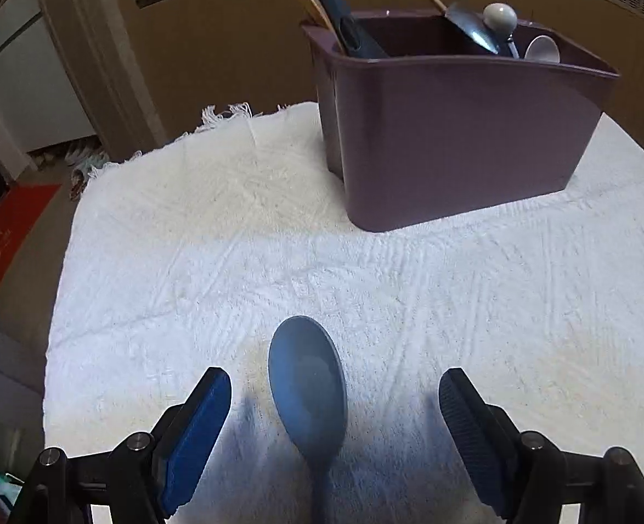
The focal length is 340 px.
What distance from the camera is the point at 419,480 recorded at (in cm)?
11.7

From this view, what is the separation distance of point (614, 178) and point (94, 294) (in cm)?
42.7

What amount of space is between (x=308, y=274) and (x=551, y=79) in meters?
0.168

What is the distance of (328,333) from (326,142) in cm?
12.4

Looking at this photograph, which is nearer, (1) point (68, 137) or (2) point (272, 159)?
(2) point (272, 159)

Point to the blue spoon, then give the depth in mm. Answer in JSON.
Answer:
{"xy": [307, 393], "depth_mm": 129}

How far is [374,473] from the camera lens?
0.121m

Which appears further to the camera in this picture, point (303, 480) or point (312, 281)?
point (312, 281)

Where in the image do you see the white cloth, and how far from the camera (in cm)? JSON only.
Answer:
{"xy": [447, 293], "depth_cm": 16.8}

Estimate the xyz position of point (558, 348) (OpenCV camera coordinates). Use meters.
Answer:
(0.124, 0.044, 0.142)

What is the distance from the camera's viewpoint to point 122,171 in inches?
10.43

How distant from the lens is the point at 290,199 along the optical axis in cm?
21.6

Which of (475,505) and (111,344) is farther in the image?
(111,344)

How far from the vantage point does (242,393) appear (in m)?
0.147

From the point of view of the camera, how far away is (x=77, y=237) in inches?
8.86

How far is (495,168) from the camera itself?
0.171m

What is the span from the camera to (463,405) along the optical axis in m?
0.089

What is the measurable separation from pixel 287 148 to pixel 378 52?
4.31 inches

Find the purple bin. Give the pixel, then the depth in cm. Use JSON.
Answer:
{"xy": [453, 134], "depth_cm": 14.5}

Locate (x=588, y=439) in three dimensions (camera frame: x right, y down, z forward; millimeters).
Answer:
(132, 86, 111)
